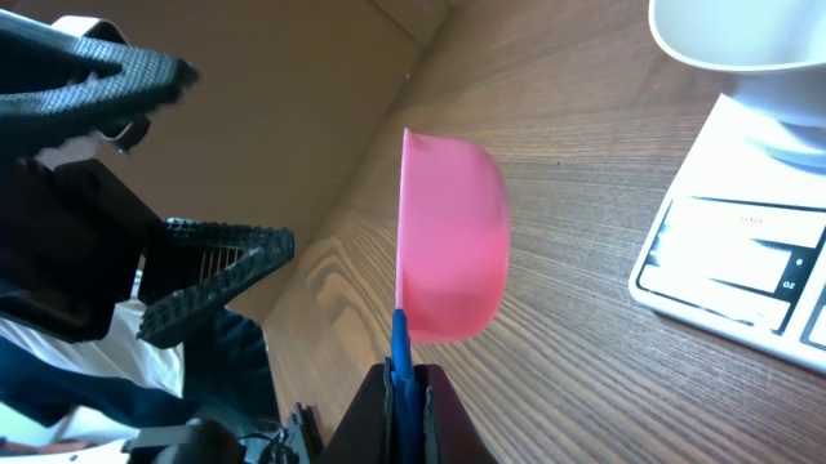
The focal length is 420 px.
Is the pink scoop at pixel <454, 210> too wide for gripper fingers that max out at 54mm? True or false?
False

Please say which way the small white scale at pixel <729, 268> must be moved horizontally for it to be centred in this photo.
left

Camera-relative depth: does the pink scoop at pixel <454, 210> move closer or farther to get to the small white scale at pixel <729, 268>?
farther

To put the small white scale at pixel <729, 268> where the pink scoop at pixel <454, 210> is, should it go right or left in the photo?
left

